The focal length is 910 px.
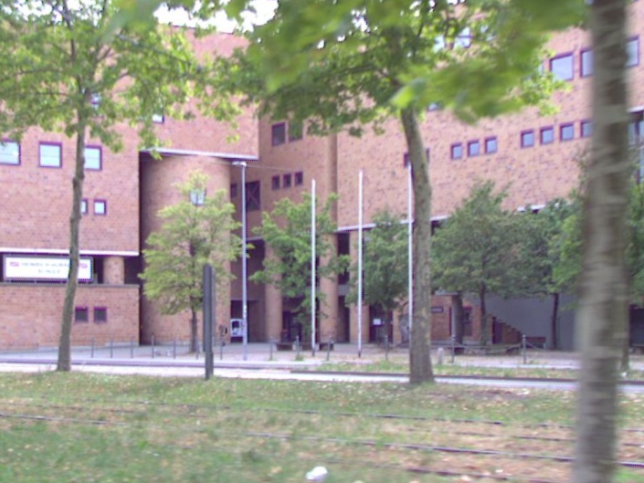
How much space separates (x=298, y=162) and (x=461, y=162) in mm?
13987

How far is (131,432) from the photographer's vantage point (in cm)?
1130

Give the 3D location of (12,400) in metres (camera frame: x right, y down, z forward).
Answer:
(-6.09, 3.02, 17.21)

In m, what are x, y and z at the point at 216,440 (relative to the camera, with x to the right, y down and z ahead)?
(-1.25, 2.27, 10.51)

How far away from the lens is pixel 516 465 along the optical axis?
8.81 m

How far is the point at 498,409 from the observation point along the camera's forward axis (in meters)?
14.2

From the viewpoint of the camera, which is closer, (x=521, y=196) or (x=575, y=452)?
(x=575, y=452)

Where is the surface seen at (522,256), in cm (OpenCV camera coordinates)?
(961, 75, 4579)

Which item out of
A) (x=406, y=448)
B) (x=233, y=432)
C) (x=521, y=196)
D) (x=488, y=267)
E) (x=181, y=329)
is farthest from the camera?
(x=181, y=329)

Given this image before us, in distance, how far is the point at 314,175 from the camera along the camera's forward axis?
2576 inches

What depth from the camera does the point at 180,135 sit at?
195 ft

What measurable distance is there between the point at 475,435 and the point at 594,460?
79.7 inches

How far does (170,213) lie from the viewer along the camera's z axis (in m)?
48.1

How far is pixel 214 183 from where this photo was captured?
60.6 m

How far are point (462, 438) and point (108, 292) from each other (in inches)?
1880

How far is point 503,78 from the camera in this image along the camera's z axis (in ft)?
14.0

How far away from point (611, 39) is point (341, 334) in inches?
2759

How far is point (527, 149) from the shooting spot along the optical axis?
54.1 meters

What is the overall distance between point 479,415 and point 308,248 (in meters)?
34.8

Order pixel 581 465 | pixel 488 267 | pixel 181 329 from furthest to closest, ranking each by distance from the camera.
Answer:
pixel 181 329
pixel 488 267
pixel 581 465

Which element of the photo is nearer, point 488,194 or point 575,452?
point 575,452

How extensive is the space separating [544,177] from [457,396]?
128ft

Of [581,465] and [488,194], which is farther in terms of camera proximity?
[488,194]
